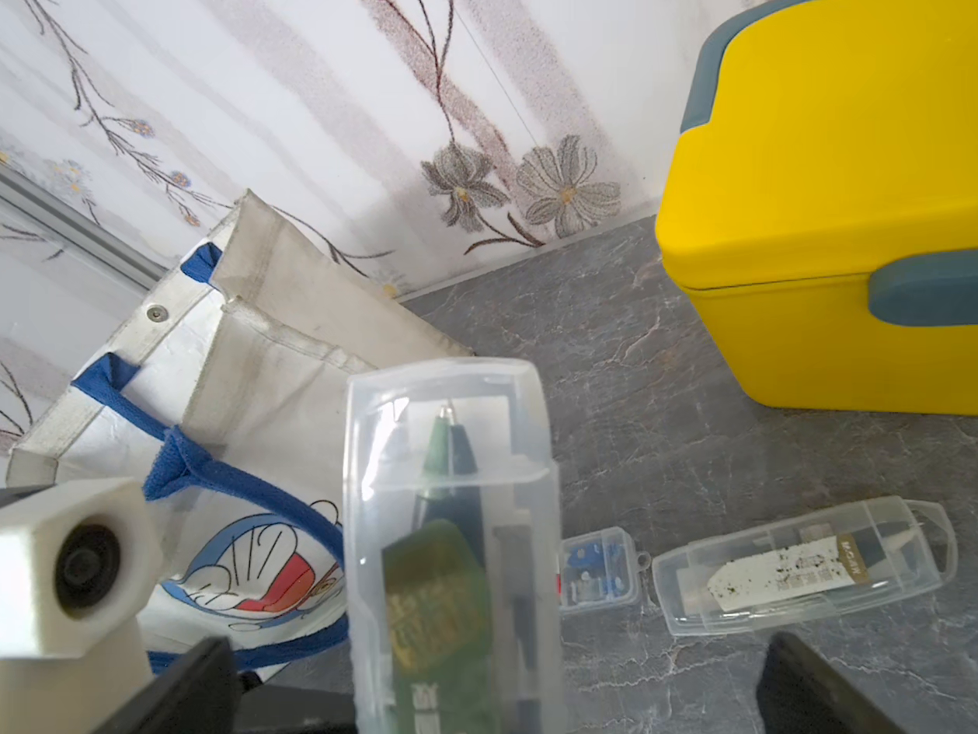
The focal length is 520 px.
Is the separation between the yellow box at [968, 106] and the tool tip below 40 cm? (Y/N)
Y

In this picture, the canvas bag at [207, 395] is left of the gripper or right?
left

What distance along the pointing axis separates the jaws from the canvas bag, in centimetres?
17.3 cm

